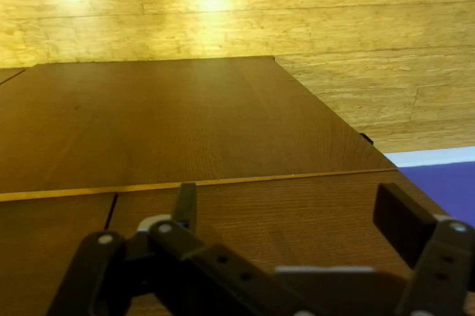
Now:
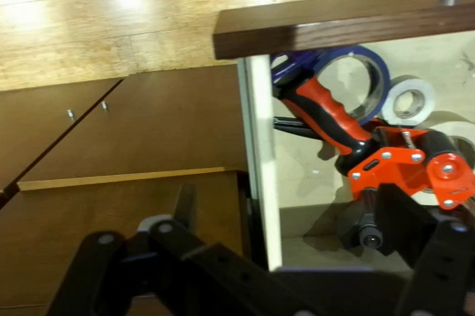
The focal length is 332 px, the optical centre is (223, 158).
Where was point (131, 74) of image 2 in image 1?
[39, 64]
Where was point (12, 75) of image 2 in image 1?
out of view
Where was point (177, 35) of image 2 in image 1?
[95, 23]
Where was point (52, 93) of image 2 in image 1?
out of view
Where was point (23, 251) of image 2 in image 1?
out of view
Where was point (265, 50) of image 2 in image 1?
moved
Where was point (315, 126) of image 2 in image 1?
moved
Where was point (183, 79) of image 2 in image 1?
[97, 74]
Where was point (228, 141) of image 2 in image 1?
[118, 153]
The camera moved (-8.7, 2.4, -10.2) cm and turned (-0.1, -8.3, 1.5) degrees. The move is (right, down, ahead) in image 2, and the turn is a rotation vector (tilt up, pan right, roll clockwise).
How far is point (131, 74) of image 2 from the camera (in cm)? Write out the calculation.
In image 1: (39, 64)
Lens distortion: small
With the camera's turn undone = (39, 64) rotated by (0.1, 8.3, -1.5) degrees = (95, 73)
Disparity in x = 95 − 131 = -36 px
Pixels from centre = 95 − 223 = -128 px
Depth = (focal length × move right − pixels from centre × move ahead) ÷ disparity = (332 × (-8.7) − (-128) × (-10.2)) ÷ (-36) = (-2888.4 − 1305.6) ÷ (-36) = -4194 ÷ (-36) = 116.5 cm
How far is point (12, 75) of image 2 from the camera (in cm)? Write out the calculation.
In image 1: out of view, so can't triangulate
Depth ≈ 120.2 cm
